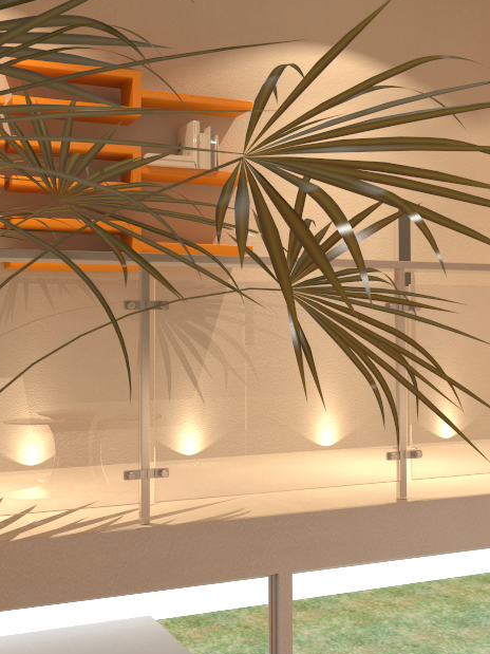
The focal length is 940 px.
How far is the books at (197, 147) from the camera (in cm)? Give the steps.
Edges: (198, 122), (197, 168)
Real span ≈ 22.3 cm
Span in pixels = sqrt((198 - 197)^2 + (168 - 122)^2) = 46 px
Depth = focal length * real span / span in pixels = 940 * 22.3 / 46 = 455.7 cm
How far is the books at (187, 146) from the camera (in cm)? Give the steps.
Edges: (196, 120), (193, 165)
Real span ≈ 22.3 cm
Span in pixels = sqrt((196 - 193)^2 + (165 - 120)^2) = 45 px
Depth = focal length * real span / span in pixels = 940 * 22.3 / 45 = 465.8 cm
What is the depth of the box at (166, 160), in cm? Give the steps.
Edges: (144, 156), (195, 160)
Real span ≈ 24.7 cm
Span in pixels = sqrt((195 - 144)^2 + (160 - 156)^2) = 51 px
Depth = focal length * real span / span in pixels = 940 * 24.7 / 51 = 455.3 cm
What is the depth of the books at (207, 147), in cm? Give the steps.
Edges: (208, 126), (207, 169)
Real span ≈ 21.0 cm
Span in pixels = sqrt((208 - 207)^2 + (169 - 126)^2) = 43 px
Depth = focal length * real span / span in pixels = 940 * 21.0 / 43 = 459.1 cm
